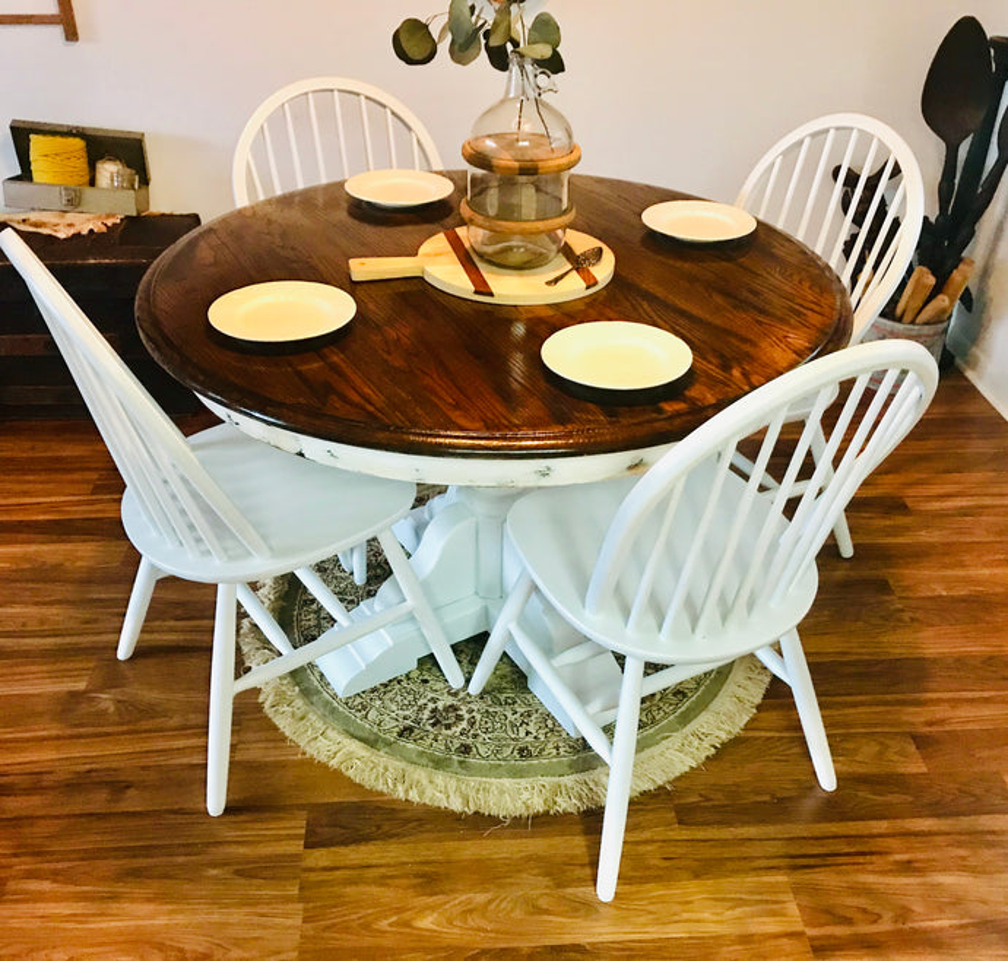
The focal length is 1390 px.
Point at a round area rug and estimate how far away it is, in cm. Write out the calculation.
Position in the image: (484, 726)
Edge pixels: (260, 691), (712, 752)
Size in pixels = sqrt((712 - 260)^2 + (752 - 691)^2) = 456 px
Real size ≈ 84.0 cm
Distance from the camera = focal length * real size / size in pixels = 1390 * 84.0 / 456 = 256.1 cm
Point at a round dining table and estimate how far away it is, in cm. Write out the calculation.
Position in the image: (475, 364)
Edge pixels: (177, 376), (849, 335)
Size in pixels = sqrt((849 - 177)^2 + (376 - 335)^2) = 673 px
Real size ≈ 108.2 cm
Distance from the camera = focal length * real size / size in pixels = 1390 * 108.2 / 673 = 223.5 cm
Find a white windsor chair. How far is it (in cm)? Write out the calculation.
Position in the image: (701, 555)
Edge pixels: (552, 700), (912, 345)
Size in pixels = sqrt((912 - 552)^2 + (700 - 345)^2) = 506 px
Real size ≈ 78.7 cm
Distance from the camera = focal length * real size / size in pixels = 1390 * 78.7 / 506 = 216.2 cm
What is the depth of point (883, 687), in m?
2.690
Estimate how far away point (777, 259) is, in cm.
251.4
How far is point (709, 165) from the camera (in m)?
3.671
